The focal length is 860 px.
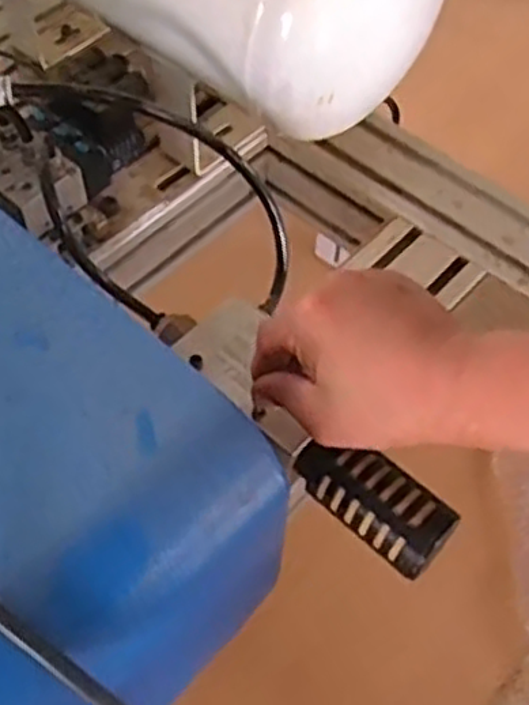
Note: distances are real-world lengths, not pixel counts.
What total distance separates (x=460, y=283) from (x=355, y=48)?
18.0 centimetres

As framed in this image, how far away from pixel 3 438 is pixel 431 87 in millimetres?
943

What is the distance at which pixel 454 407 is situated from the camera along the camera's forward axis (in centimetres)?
36.8

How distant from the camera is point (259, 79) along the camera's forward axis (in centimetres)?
48.3

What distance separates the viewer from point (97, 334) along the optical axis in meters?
0.358

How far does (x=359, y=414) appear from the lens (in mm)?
382

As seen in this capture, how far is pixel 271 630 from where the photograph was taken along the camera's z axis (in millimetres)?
658

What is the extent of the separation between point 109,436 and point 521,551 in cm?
48.3

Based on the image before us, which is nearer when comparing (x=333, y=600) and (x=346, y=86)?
(x=346, y=86)

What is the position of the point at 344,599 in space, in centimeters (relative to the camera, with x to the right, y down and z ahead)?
(6.1, 18.7, 68.1)

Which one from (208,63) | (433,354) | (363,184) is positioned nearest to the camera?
(433,354)

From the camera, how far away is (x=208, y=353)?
19.06 inches

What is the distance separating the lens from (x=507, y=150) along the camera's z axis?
44.75 inches

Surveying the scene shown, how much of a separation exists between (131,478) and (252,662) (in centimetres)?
36.5

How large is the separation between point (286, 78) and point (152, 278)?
0.667ft

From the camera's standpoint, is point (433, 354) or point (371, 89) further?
point (371, 89)

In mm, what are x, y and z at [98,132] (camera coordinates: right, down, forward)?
(-109, -144, 550)

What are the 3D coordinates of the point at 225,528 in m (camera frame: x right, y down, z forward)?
(-0.016, 0.068, 0.342)

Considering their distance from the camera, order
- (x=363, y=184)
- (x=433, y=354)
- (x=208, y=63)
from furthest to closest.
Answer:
(x=363, y=184)
(x=208, y=63)
(x=433, y=354)

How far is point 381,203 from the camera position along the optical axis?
614 millimetres

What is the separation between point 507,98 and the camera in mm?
1115

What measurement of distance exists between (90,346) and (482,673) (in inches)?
18.19

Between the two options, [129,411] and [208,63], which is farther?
[208,63]
